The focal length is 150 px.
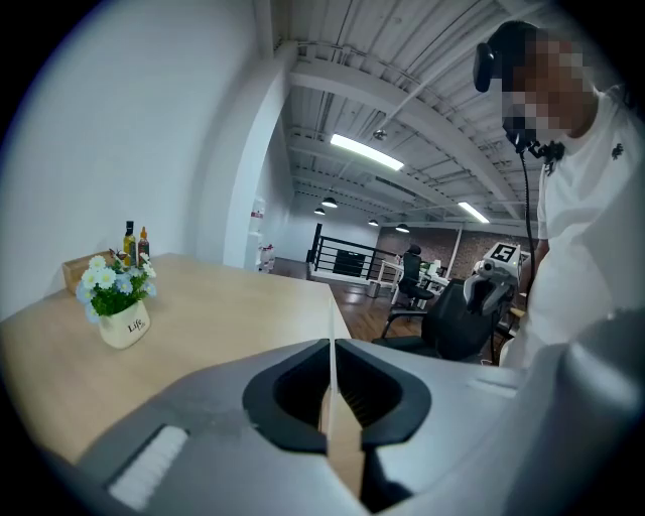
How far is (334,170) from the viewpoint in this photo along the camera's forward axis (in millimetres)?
3535

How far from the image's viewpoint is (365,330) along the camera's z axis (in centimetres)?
167.7

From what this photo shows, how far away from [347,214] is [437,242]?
9.536 feet

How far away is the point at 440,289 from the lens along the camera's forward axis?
9.882 ft

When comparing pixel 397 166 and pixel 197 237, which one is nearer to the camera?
pixel 197 237

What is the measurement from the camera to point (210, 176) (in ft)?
2.735

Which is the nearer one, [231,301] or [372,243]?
[231,301]

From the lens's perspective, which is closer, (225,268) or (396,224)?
(225,268)

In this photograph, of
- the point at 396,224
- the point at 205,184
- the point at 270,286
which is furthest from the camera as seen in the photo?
the point at 396,224

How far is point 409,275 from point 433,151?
2.077m

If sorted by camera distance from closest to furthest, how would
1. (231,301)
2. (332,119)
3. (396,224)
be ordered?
(231,301) → (332,119) → (396,224)

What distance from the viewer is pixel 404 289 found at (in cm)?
217.0

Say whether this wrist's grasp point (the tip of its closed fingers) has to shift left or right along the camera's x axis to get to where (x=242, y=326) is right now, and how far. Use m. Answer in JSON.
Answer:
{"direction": "left", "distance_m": 0.226}

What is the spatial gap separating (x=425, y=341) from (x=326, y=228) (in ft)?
12.441

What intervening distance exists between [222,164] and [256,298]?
99.2 cm

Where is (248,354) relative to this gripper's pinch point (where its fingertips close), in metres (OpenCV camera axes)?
(-0.171, 0.143, 0.162)

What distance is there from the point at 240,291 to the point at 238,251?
2.839 ft

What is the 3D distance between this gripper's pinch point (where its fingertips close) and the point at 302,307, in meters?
0.453

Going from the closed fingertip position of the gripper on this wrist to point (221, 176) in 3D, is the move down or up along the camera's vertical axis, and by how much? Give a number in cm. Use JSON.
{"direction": "up", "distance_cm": 64.0}

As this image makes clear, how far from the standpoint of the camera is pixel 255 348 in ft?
0.966

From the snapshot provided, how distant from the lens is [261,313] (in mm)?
431

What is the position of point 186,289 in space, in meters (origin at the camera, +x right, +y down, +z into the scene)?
(-0.473, 0.098, 0.409)

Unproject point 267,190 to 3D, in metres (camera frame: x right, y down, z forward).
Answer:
(-0.995, -1.206, 2.379)

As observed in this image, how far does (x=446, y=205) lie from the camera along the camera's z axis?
9.999ft

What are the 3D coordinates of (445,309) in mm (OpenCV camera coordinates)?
(804, 327, 837)

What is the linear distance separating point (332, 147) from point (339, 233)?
2.295m

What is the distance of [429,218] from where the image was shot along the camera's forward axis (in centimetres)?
427.5
